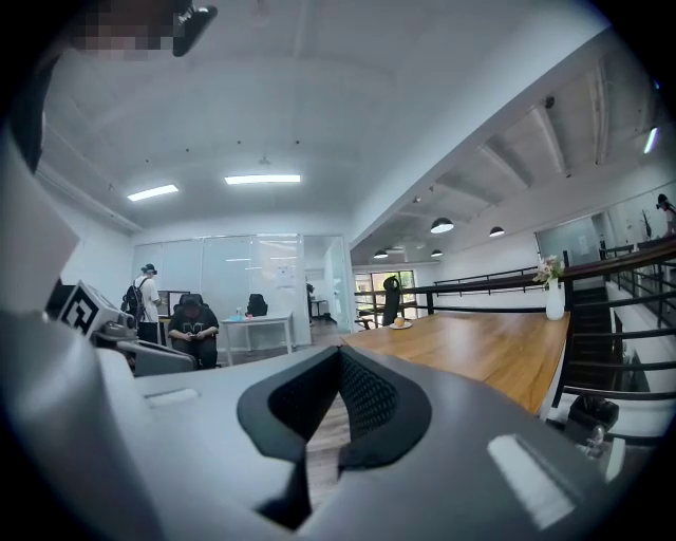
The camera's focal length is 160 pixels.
true distance the surface at x=318, y=135 to the surface at x=305, y=132 (m)	0.23
the surface at x=280, y=239 range from camera (m)	3.32
nearer item, the surface at x=268, y=318 vs the surface at x=423, y=248	surface at x=268, y=318
Distance (the surface at x=455, y=230, the surface at x=423, y=248) (m)	1.63
d(the surface at x=268, y=318, the surface at x=280, y=239) (m)	1.84
